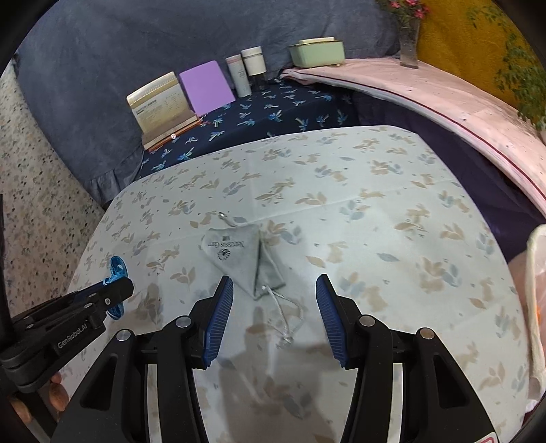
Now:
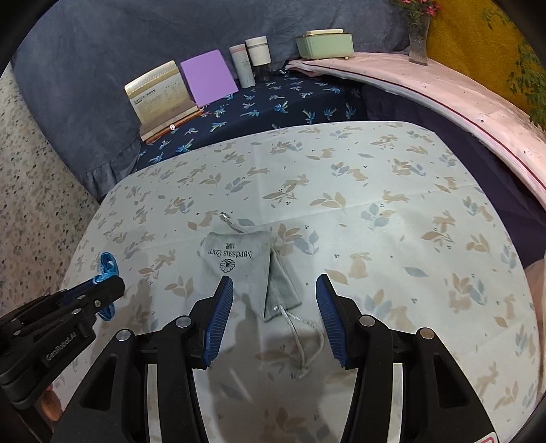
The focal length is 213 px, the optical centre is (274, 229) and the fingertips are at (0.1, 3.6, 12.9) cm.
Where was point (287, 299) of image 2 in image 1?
[272, 280]
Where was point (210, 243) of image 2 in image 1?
[209, 237]
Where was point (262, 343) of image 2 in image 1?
[252, 318]
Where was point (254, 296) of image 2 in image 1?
[245, 279]
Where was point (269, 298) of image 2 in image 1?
[257, 279]
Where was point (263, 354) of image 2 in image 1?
[252, 327]
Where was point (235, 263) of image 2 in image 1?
[230, 252]
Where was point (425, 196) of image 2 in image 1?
[400, 192]
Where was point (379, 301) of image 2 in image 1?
[353, 281]
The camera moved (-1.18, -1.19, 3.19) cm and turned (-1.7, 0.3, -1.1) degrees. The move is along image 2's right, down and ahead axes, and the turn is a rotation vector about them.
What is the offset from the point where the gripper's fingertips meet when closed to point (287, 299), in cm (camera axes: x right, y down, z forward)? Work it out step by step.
Same point in image 1: (272, 280)
Lens distortion: small
Corrected for the turn = (272, 280) rotated by (1.7, -0.3, 1.1) degrees = (270, 273)
Disparity in y = 273 − 299 = -26 px
Pixels from centre = 273 − 229 = 44 px
Depth = (focal length × move down − pixels from centre × move ahead) ÷ disparity = (213 × (-1.19) − 44 × 3.19) ÷ (-26) = (-253.47 − 140.36) ÷ (-26) = -393.83 ÷ (-26) = 15.1 cm
Right of the camera ≈ 0.9 cm
Down from the camera ≈ 5.2 cm
From the fingertips = (right, down, depth) − fingertips = (0.9, 5.2, 15.1) − (0.1, 3.6, 12.9) = (0.8, 1.6, 2.2) cm
Between the fingers? no
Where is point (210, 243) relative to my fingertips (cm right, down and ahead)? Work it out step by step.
Same point in image 1: (209, 237)
Lens distortion: small
Corrected for the turn = (209, 237) rotated by (1.7, -0.3, 1.1) degrees = (208, 229)
Disparity in y = 229 − 243 = -14 px
Pixels from centre = 229 − 229 = 0 px
Depth = (focal length × move down − pixels from centre × move ahead) ÷ disparity = (213 × (-1.19) − 0 × 3.19) ÷ (-14) = (-253.47 − 0) ÷ (-14) = -253.47 ÷ (-14) = 18.1 cm
Right of the camera ≈ -5.7 cm
Down from the camera ≈ 1.2 cm
From the fingertips = (right, down, depth) − fingertips = (-5.7, 1.2, 18.1) − (0.1, 3.6, 12.9) = (-5.8, -2.4, 5.2) cm
Between the fingers? no
